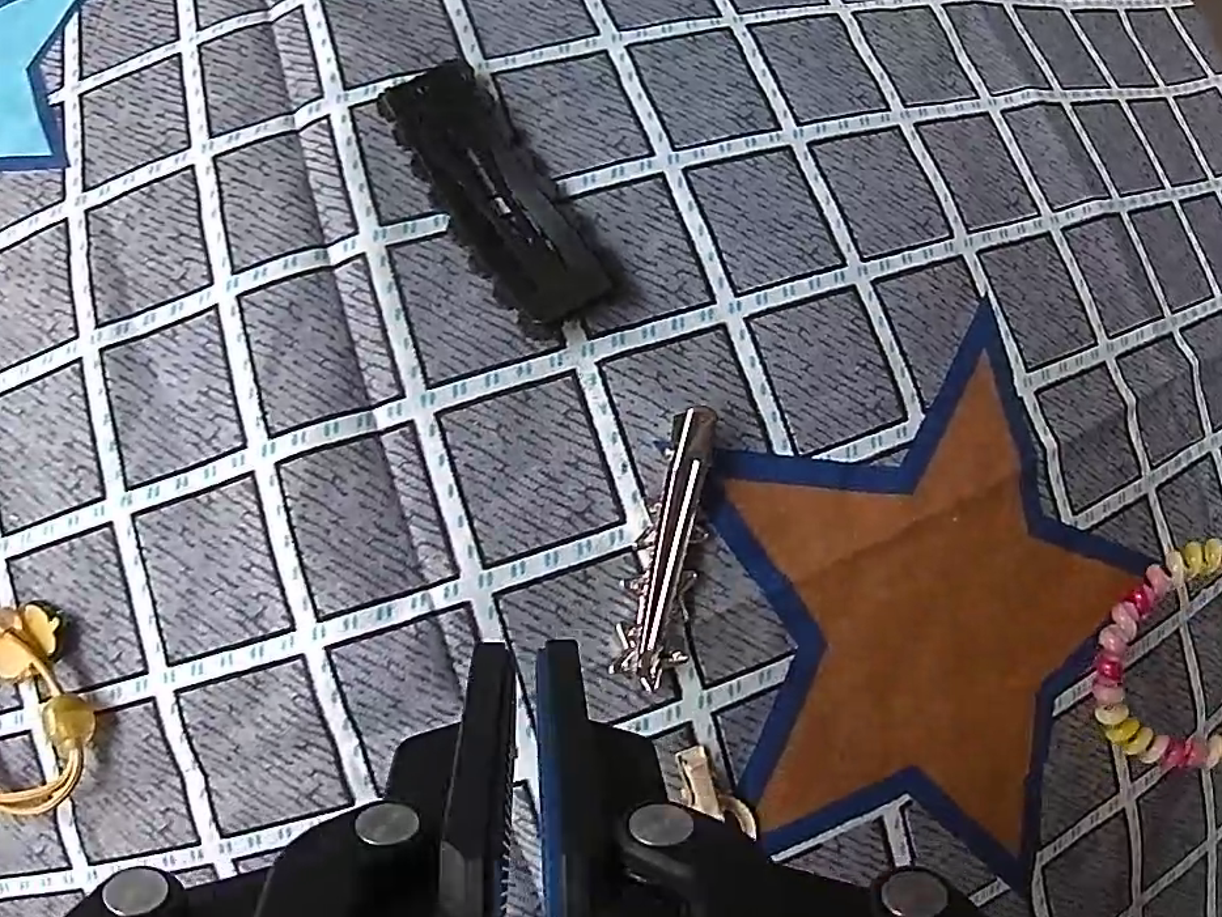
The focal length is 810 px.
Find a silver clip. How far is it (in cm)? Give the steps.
Pixel: (649, 646)
Endpoints: (645, 685), (702, 407)
Size in the image = √((702 - 645)² + (685 - 407)²) = 284 px
True size ≈ 7.2 cm
Depth = focal length · true size / size in the image = 810 · 7.2 / 284 = 20.5 cm
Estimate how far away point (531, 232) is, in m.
0.213
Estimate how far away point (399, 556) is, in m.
0.200
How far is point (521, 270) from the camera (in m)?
0.211
